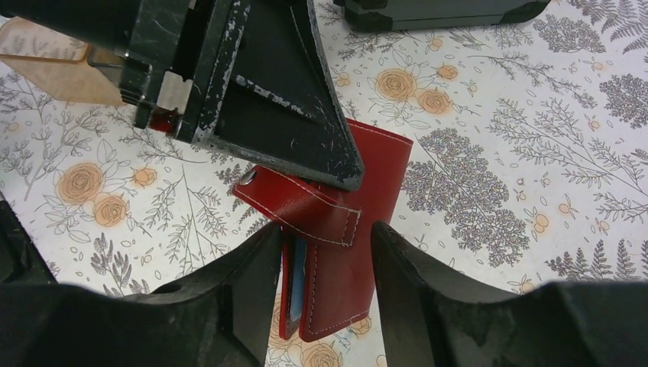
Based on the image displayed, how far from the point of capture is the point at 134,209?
0.922 feet

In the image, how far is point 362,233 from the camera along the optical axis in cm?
16.7

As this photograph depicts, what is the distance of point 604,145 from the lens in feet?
0.992

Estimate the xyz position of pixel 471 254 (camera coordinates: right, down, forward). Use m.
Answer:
(0.118, 0.054, 0.268)

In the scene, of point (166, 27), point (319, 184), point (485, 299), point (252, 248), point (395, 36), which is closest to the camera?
point (485, 299)

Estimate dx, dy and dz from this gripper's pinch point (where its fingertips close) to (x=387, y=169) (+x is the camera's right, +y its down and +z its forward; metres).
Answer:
(0.032, -0.028, 0.023)

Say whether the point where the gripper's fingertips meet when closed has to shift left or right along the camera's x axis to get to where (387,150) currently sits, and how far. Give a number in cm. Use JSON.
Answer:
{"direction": "right", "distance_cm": 3.2}

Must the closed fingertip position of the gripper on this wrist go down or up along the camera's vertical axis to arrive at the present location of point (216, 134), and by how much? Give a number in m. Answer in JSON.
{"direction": "up", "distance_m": 0.036}

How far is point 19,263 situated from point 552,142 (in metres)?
0.467

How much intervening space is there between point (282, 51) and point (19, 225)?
11.81 inches

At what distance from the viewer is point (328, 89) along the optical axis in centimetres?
13.4

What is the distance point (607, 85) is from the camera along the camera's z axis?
32.6 cm

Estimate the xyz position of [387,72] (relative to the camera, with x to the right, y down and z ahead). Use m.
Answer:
(0.061, -0.115, 0.330)

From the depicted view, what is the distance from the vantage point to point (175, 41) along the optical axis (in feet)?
0.276

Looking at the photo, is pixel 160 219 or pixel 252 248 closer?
pixel 252 248

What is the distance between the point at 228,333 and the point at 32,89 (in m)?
0.392

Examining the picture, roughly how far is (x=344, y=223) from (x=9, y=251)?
0.286 meters

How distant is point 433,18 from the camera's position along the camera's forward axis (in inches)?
12.91

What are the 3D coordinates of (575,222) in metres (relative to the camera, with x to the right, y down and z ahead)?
(0.211, 0.030, 0.277)

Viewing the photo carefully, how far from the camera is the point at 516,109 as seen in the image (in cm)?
31.6

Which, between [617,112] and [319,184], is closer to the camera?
[319,184]

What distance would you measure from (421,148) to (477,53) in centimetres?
13.1

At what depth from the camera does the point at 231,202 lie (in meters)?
0.283

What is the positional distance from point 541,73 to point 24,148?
503 mm

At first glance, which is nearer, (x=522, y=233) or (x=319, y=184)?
(x=319, y=184)

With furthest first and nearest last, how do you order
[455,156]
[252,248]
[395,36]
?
[395,36]
[455,156]
[252,248]

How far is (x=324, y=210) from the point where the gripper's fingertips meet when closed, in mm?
9
